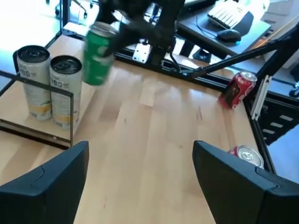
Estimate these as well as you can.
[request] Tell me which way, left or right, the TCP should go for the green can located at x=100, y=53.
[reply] left
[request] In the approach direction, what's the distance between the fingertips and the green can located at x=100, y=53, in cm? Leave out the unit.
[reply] 30.8
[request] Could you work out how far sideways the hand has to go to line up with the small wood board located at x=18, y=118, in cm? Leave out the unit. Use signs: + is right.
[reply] -23.4
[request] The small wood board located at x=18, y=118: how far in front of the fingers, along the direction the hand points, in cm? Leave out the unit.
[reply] 31.3
